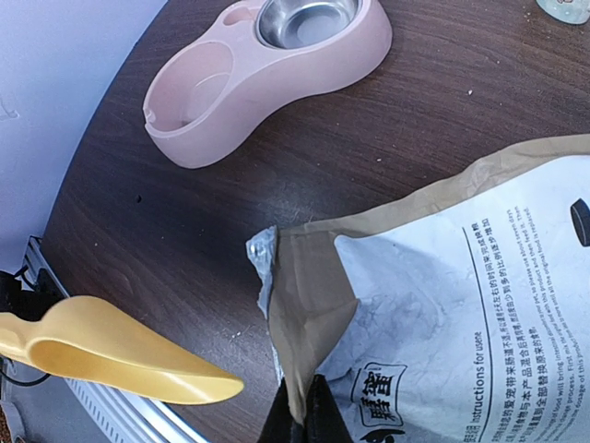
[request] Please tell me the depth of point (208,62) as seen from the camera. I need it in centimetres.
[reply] 34.1 centimeters
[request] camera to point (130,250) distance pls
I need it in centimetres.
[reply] 34.7 centimeters
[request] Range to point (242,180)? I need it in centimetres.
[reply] 30.8 centimeters
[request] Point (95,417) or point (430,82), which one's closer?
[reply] Point (430,82)
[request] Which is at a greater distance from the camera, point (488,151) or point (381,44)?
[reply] Point (381,44)
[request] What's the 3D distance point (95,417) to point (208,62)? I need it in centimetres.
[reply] 50.1 centimeters
